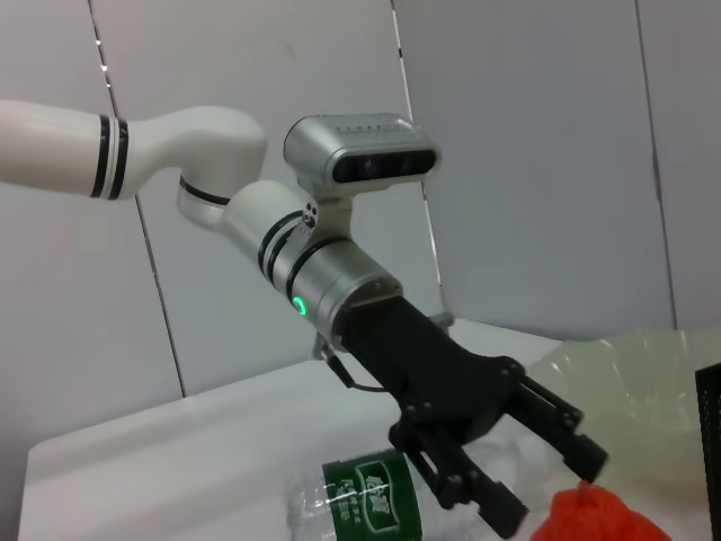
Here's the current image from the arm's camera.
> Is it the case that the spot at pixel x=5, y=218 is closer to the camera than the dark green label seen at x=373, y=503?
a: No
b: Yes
a
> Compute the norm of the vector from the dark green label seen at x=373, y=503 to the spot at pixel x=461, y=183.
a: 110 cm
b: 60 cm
b
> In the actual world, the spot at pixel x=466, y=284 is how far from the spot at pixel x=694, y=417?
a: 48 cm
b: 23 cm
a
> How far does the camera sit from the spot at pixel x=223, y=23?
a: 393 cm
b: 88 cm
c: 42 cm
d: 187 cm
b
